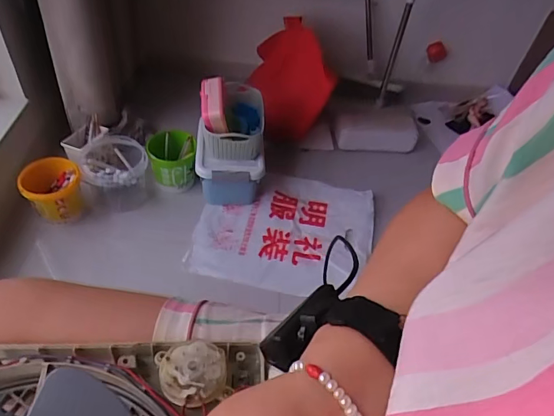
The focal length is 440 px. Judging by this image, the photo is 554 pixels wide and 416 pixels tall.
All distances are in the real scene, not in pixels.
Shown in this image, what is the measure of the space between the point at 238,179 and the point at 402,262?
2.705ft

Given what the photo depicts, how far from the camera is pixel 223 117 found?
102.3cm

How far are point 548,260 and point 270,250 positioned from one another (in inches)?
36.92

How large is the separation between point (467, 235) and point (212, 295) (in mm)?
821

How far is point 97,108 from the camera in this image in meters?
1.211

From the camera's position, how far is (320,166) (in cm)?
142.2

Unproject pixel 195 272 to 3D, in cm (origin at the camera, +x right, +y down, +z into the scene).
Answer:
(-19.8, 15.5, 104.7)

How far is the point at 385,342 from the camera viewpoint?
25.6 cm

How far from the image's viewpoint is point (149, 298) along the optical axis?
447 mm

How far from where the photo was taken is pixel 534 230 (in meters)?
0.201

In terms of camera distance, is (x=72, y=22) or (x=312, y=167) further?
(x=312, y=167)

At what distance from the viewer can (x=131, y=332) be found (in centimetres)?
39.6

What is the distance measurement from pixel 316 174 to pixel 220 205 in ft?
1.198

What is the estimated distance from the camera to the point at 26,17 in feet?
3.270

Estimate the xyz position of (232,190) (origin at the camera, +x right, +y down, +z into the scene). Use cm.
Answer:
(-11.9, -4.5, 115.4)

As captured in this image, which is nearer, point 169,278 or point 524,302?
point 524,302

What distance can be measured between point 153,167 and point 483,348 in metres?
1.028

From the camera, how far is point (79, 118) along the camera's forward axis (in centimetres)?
122.5

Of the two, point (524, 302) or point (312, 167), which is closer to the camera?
point (524, 302)

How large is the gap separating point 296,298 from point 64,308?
69.1cm

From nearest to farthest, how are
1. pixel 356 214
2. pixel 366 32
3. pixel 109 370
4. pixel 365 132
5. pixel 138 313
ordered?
pixel 109 370 < pixel 138 313 < pixel 356 214 < pixel 365 132 < pixel 366 32

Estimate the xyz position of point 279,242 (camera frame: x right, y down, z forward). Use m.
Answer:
(0.006, 0.090, 1.147)

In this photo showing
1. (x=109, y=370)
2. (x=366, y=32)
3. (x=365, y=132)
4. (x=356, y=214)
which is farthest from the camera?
(x=366, y=32)
